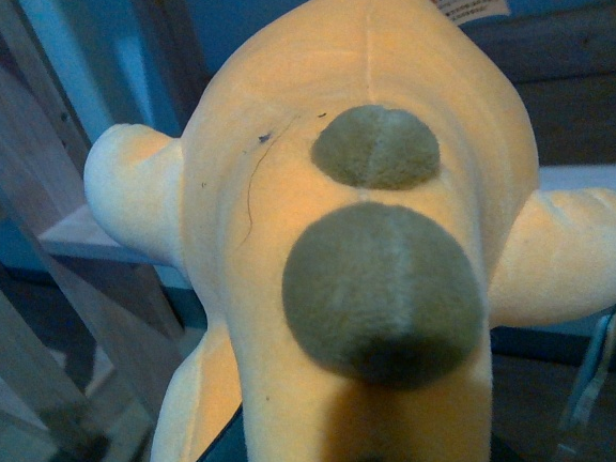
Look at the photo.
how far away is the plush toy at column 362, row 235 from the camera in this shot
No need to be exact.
6 cm
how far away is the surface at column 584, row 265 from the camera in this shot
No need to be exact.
12 cm
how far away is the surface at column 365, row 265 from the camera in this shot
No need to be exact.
6 cm
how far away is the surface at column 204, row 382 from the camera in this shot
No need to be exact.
11 cm
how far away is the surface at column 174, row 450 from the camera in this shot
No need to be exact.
10 cm
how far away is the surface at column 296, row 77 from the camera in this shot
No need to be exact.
10 cm
